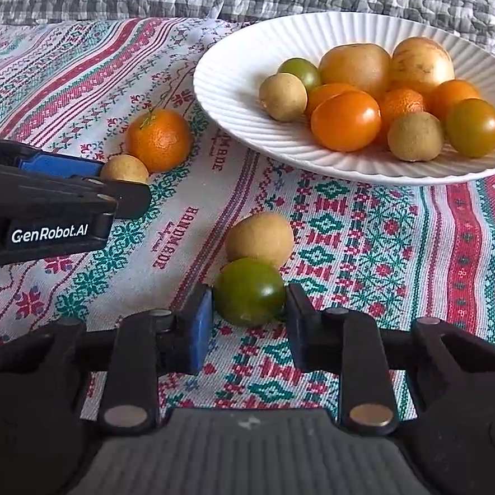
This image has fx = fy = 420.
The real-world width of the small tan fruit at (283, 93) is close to 0.027 m.
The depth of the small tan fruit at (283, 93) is 0.221 m.
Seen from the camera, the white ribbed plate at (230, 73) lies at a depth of 0.258 m.
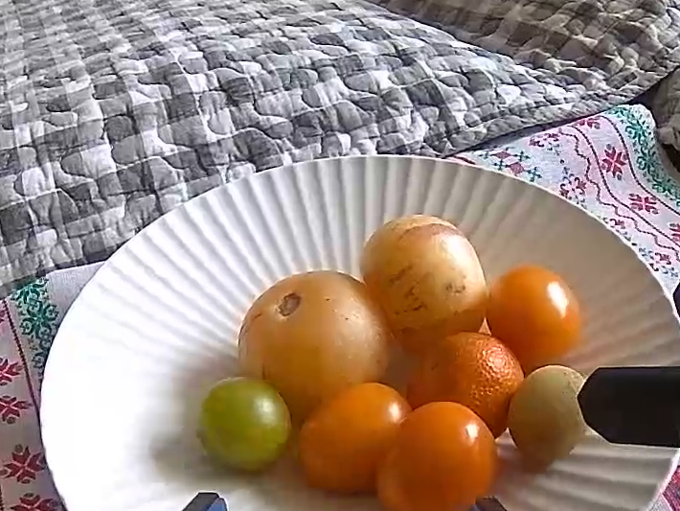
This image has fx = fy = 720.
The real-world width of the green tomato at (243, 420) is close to 0.028 m.
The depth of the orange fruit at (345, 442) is 0.209 m.
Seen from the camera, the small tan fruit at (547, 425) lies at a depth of 0.199 m.
